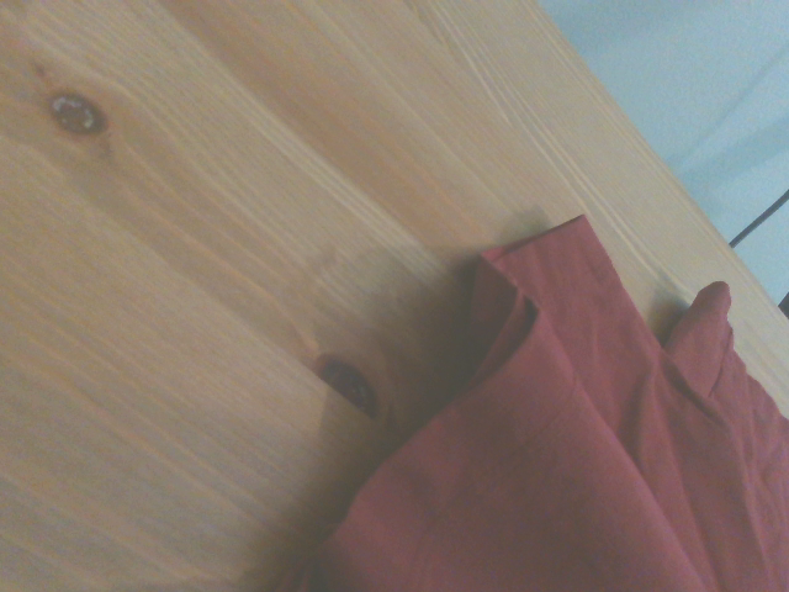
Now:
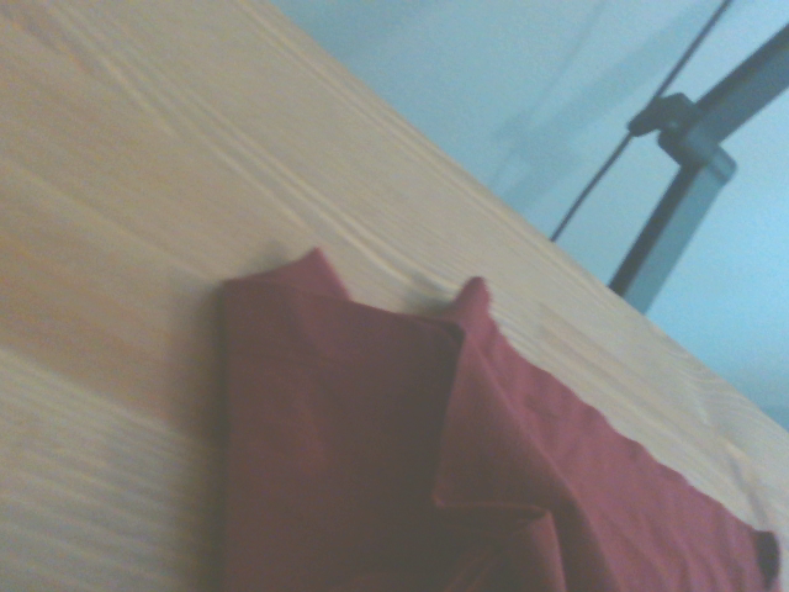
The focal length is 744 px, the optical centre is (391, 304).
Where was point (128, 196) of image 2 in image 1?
[484, 165]
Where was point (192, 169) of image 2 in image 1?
[519, 151]
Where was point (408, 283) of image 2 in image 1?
[657, 278]
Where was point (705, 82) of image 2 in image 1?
out of view
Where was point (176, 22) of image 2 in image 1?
[504, 29]
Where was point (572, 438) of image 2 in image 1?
[776, 443]
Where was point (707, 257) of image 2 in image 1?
out of view
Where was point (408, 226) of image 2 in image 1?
[653, 229]
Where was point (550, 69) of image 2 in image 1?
[714, 117]
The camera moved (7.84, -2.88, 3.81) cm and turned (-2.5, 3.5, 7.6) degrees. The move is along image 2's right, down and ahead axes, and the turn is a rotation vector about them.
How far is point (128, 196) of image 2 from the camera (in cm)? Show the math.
Match in image 1: (484, 165)
Lens distortion: small
Corrected for the turn = (484, 165) rotated by (2.5, -3.5, -7.6) degrees = (418, 124)
Parallax in x = 418 − 128 = 290 px
Pixels from centre = 418 − 391 = 27 px
Depth = (focal length × move right − pixels from centre × move ahead) / parallax = (744 × 7.84 − 27 × 3.81) / 290 = (5832.96 − 102.87) / 290 = 5730.09 / 290 = 19.8 cm
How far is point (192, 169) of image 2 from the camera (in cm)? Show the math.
Match in image 1: (519, 151)
Lens distortion: small
Corrected for the turn = (519, 151) rotated by (2.5, -3.5, -7.6) degrees = (450, 106)
Parallax in x = 450 − 192 = 258 px
Pixels from centre = 450 − 391 = 59 px
Depth = (focal length × move right − pixels from centre × move ahead) / parallax = (744 × 7.84 − 59 × 3.81) / 258 = (5832.96 − 224.79) / 258 = 5608.17 / 258 = 21.7 cm
